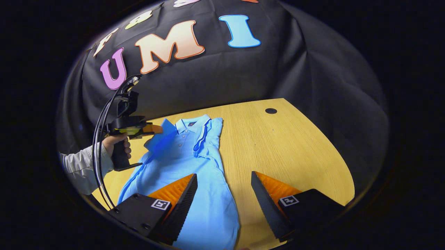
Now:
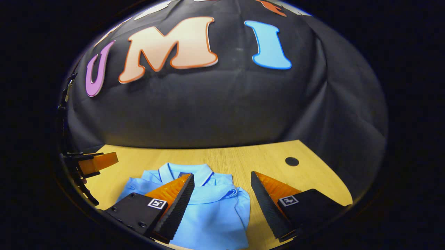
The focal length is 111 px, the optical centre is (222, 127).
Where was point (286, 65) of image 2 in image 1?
[255, 43]
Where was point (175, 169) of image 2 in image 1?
[186, 121]
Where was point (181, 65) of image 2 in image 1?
[182, 57]
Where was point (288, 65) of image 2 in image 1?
[258, 43]
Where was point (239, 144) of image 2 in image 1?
[232, 102]
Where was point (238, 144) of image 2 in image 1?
[231, 102]
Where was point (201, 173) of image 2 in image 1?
[202, 119]
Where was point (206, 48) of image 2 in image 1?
[195, 43]
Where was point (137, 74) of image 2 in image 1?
[154, 67]
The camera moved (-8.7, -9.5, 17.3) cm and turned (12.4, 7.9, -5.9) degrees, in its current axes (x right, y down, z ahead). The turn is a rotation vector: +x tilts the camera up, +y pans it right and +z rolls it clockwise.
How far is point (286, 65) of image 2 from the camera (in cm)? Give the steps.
Same point in image 1: (255, 43)
Lens distortion: too large to triangulate
Estimated depth ~ 30.2 cm
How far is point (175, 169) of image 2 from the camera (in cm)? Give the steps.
Same point in image 1: (186, 121)
Lens distortion: too large to triangulate
Estimated depth ~ 30.0 cm
